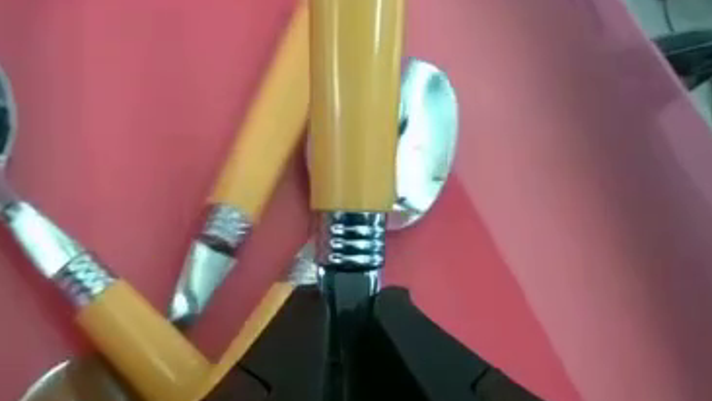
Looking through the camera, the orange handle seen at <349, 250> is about 4.1in away.
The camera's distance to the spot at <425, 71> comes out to 7.9in.
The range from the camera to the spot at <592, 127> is 8.0in.
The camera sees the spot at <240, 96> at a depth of 7.5in.
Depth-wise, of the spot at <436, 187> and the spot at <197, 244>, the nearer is the spot at <197, 244>.
